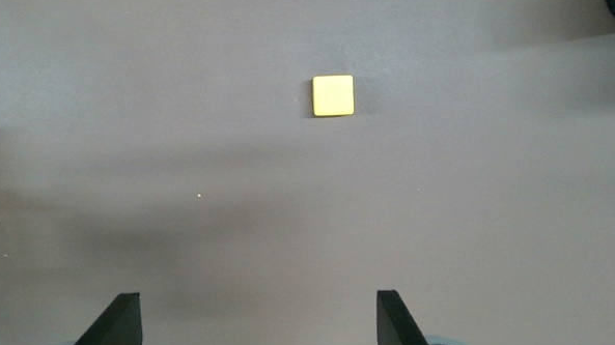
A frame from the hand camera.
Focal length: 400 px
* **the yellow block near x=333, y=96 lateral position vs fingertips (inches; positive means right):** 2.9
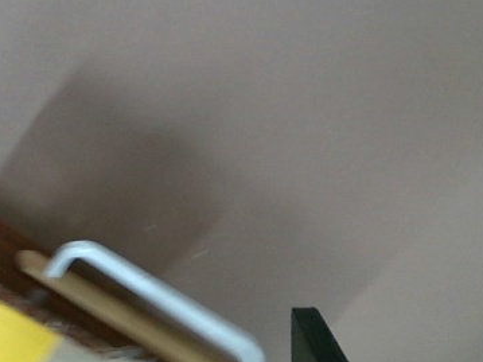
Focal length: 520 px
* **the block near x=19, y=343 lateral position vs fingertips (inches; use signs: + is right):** -3.5
